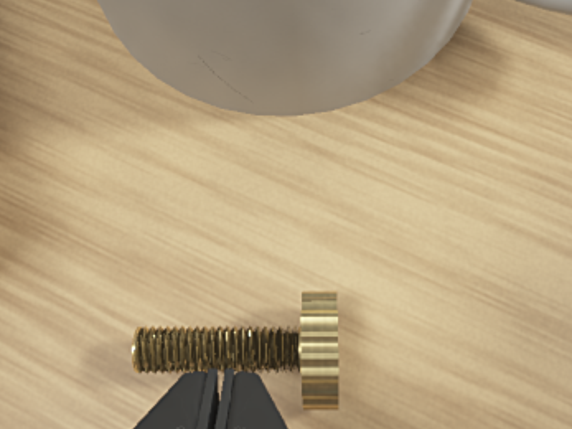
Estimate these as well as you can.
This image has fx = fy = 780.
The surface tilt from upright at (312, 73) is 0 deg.
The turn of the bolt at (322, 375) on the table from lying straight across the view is 0 deg.
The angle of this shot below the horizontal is 74 deg.
